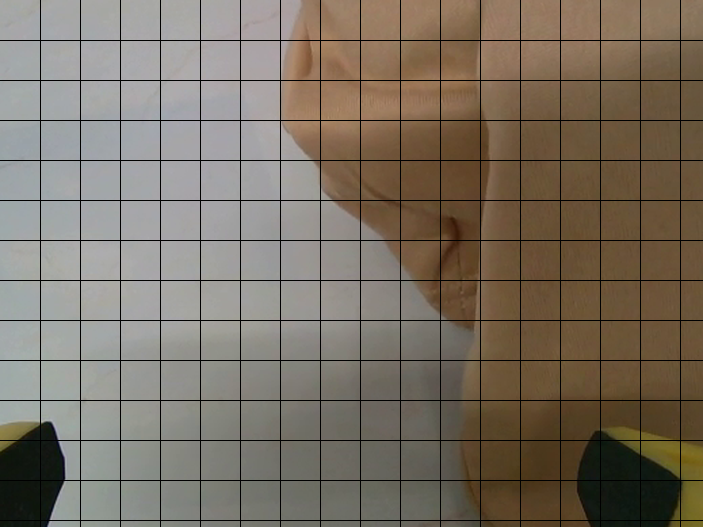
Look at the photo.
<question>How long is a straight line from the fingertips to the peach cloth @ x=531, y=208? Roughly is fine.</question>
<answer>about 2 in</answer>
